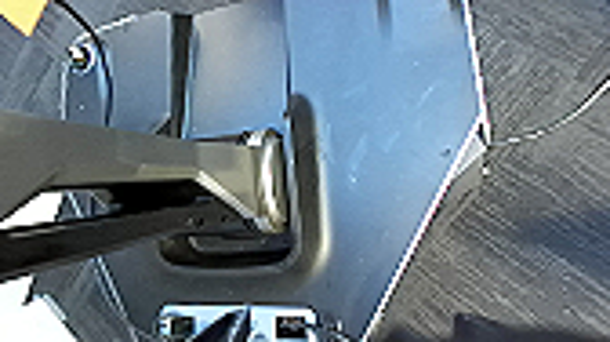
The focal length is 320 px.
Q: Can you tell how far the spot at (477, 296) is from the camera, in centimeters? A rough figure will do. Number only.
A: 61
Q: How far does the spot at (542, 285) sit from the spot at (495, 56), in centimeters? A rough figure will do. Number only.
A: 44
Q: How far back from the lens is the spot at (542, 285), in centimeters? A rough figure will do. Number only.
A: 58
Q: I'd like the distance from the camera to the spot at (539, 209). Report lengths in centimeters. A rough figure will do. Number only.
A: 58
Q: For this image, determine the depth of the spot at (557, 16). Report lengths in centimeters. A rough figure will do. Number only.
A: 59
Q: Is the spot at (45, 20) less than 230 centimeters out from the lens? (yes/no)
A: yes
